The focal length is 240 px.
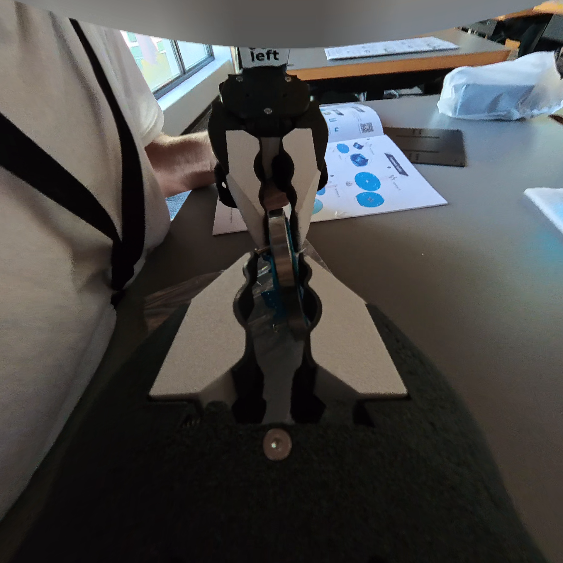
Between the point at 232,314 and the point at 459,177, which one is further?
the point at 459,177

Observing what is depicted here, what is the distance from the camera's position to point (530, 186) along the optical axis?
0.291 meters

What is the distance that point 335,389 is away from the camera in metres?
0.067

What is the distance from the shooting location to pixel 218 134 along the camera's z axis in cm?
17.9

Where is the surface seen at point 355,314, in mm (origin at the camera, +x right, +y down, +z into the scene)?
(28, 12, 90)

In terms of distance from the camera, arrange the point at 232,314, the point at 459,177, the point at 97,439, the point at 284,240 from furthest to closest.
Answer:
the point at 459,177 → the point at 284,240 → the point at 232,314 → the point at 97,439

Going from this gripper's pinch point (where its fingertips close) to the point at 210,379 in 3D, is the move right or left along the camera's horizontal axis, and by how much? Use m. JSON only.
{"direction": "left", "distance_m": 0.019}

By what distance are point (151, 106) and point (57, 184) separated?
21.3 cm

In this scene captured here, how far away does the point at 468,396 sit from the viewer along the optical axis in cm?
15.6

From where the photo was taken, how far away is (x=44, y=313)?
0.512 feet

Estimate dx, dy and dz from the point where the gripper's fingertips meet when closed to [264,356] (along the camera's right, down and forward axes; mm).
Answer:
(-12, 74, 34)

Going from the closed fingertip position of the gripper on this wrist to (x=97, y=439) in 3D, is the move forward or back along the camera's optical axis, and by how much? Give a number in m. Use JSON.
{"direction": "back", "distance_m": 0.098}

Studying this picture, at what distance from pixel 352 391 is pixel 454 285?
0.201 m

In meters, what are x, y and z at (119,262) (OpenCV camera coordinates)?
(-0.150, -0.018, 0.219)

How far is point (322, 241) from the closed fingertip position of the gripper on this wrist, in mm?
124

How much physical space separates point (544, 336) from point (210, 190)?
402mm

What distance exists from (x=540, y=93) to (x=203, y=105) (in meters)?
3.556

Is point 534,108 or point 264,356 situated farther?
point 534,108

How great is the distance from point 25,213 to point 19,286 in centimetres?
4.6

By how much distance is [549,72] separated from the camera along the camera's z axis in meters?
0.373

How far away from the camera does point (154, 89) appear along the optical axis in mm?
2502

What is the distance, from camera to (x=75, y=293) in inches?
7.00

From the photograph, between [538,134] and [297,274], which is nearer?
[297,274]

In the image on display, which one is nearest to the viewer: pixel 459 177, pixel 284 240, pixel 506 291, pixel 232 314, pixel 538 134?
pixel 232 314

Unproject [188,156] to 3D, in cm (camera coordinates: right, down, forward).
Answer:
(-12.9, -17.3, 32.5)

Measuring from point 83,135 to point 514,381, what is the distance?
35.9cm

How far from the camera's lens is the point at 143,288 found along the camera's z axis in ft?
0.802
